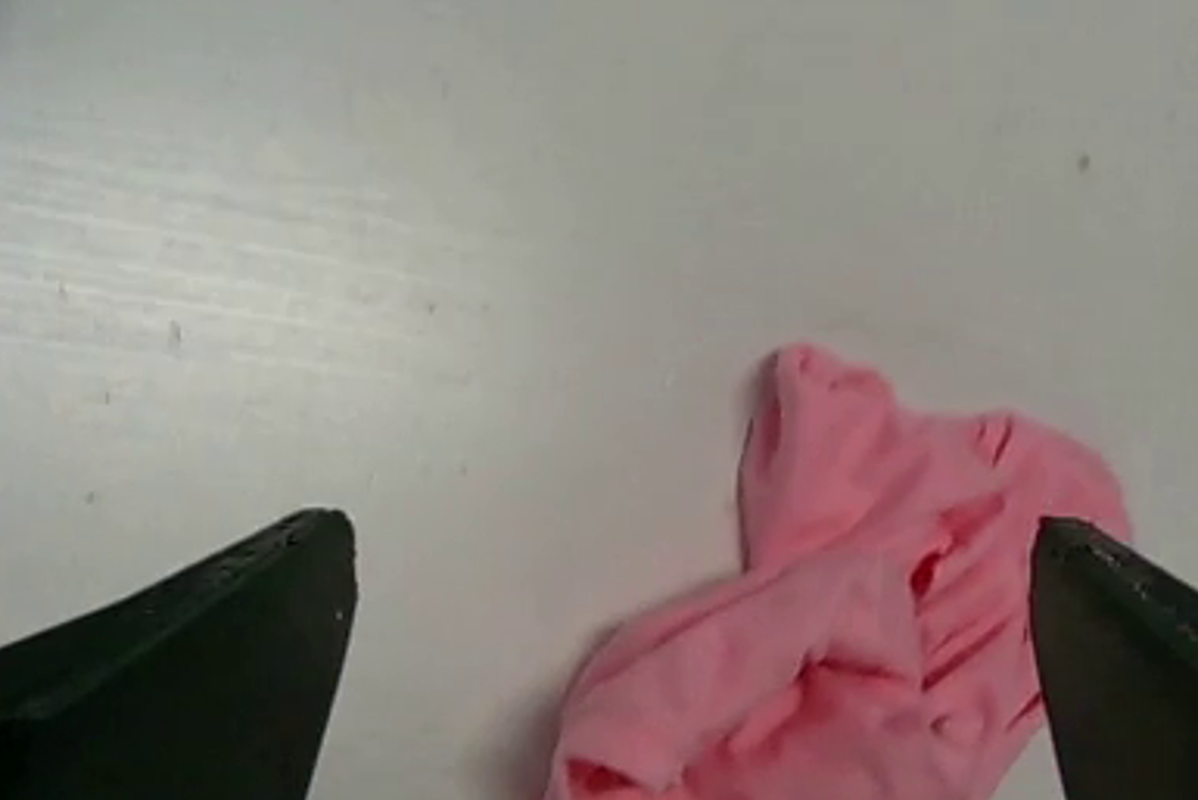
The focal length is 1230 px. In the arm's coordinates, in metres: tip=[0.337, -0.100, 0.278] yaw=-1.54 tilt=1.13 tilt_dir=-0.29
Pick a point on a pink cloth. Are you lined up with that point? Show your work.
Pink cloth: pixel (785, 736)
Where the gripper would land if lowered straight down: (228, 566)
Offset right in the picture ~ 0.178 m
Offset up in the picture ~ -0.056 m
Picture right, in the arm's axes = (cos(yaw), sin(yaw)) = (cos(-1.54), sin(-1.54)) = (0.031, -1.000)
Picture up, in the arm's axes = (-sin(yaw), cos(yaw)) = (1.000, 0.031)
Move = offset right * picture right + offset up * picture up = 0.178 * (0.031, -1.000) + (-0.056) * (1.000, 0.031) = (-0.050, -0.180) m
New position = tip + move = (0.337, -0.100) + (-0.050, -0.180) = (0.287, -0.280) m
Distance to move = sqrt((-0.050)**2 + (-0.180)**2) = 0.187 m
Lined up (within 0.02 m)? 0.187 >= 0.02, so no
